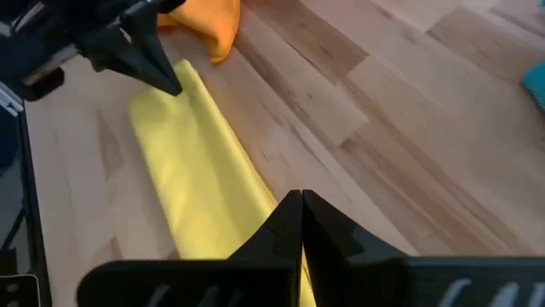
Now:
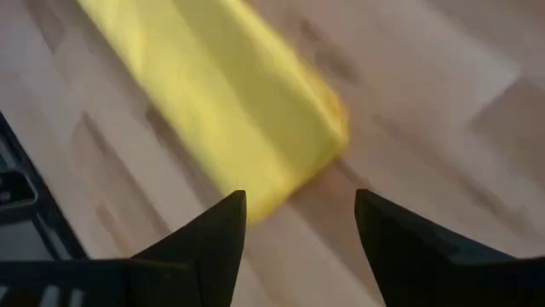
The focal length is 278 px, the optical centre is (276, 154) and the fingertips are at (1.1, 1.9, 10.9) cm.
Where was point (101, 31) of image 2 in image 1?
[153, 181]
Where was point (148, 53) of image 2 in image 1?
[186, 212]
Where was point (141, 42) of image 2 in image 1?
[184, 202]
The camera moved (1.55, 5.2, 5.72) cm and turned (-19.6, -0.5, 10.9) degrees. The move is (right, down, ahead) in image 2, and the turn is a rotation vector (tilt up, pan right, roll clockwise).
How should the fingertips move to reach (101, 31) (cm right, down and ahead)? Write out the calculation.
Match in image 1: (153, 181)
Lens distortion: small
Without the rotation = (153, 181) rotated by (19.6, 0.5, -10.9) degrees = (153, 108)
Parallax in y = 108 - 31 = 77 px
Pixels from centre = 108 - 154 = -46 px
Depth = (focal length · move down - pixels from centre · move ahead) / parallax = (278 · 5.2 - (-46) · 5.72) / 77 = (1445.6 - (-263.12)) / 77 = 1708.72 / 77 = 22.2 cm
Right of the camera ≈ -14.2 cm
Down from the camera ≈ -9.9 cm
From the fingertips = (right, down, depth) - fingertips = (-14.2, -9.9, 22.2) - (1.1, 1.9, 10.9) = (-15.3, -11.8, 11.3) cm
If I closed now, would that point be between the fingertips? no
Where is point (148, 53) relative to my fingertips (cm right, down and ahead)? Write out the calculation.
Match in image 1: (186, 212)
Lens distortion: small
Without the rotation = (186, 212) rotated by (19.6, 0.5, -10.9) degrees = (194, 132)
Parallax in y = 132 - 53 = 79 px
Pixels from centre = 132 - 154 = -22 px
Depth = (focal length · move down - pixels from centre · move ahead) / parallax = (278 · 5.2 - (-22) · 5.72) / 79 = (1445.6 - (-125.84)) / 79 = 1571.44 / 79 = 19.9 cm
Right of the camera ≈ -9.3 cm
Down from the camera ≈ -7.4 cm
From the fingertips = (right, down, depth) - fingertips = (-9.3, -7.4, 19.9) - (1.1, 1.9, 10.9) = (-10.4, -9.3, 9.0) cm
If I closed now, would that point be between the fingertips? no
